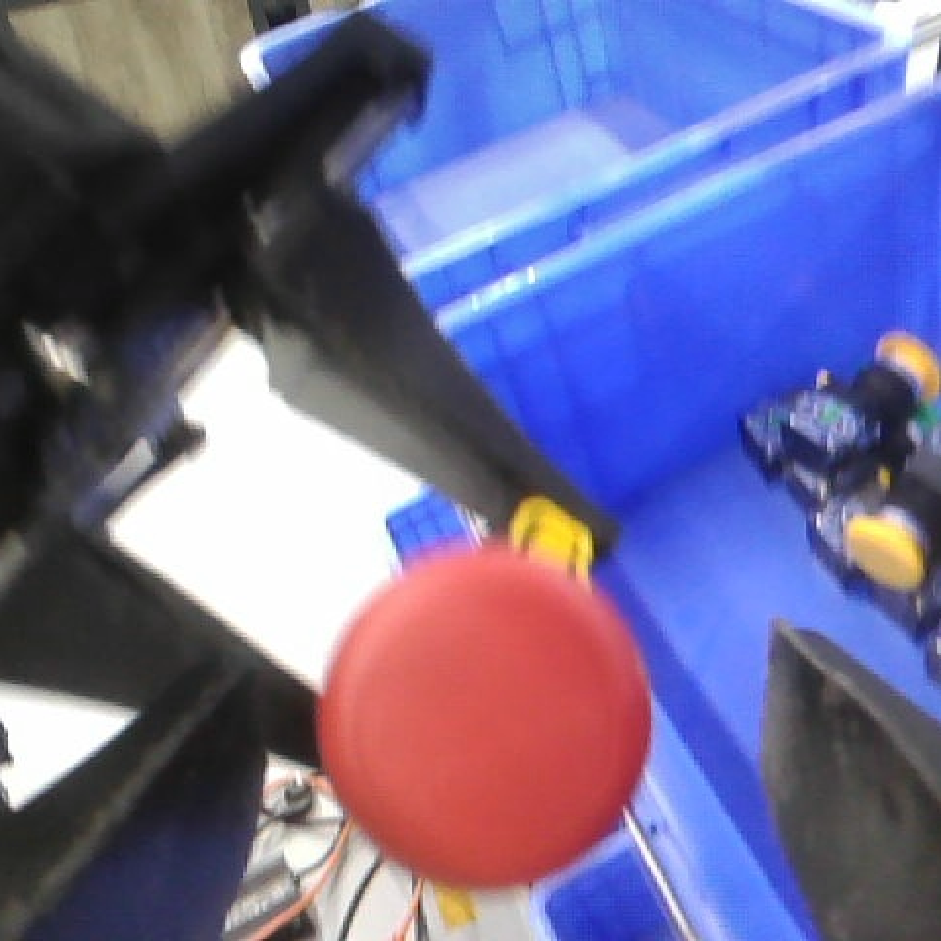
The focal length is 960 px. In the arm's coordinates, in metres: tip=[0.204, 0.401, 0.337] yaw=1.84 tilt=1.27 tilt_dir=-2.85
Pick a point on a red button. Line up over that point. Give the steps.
Red button: at (487, 700)
Where the gripper would land: (517, 713)
Offset right in the image ≈ -0.002 m
Offset up in the image ≈ -0.005 m
Image right, in the arm's axes = (cos(yaw), sin(yaw)) = (cos(1.84), sin(1.84)) = (-0.266, 0.964)
Image up, in the arm's axes = (-sin(yaw), cos(yaw)) = (-0.964, -0.266)
Move = offset right · image right + offset up · image up = -0.002 · (-0.266, 0.964) + (-0.005) · (-0.964, -0.266) = (0.005, -0.001) m
New position = tip + move = (0.204, 0.401) + (0.005, -0.001) = (0.209, 0.400) m
Length of the move = √(0.005² + (-0.001)²) = 0.005 m
Lined up already (within 0.02 m)? 0.005 < 0.02, so yes
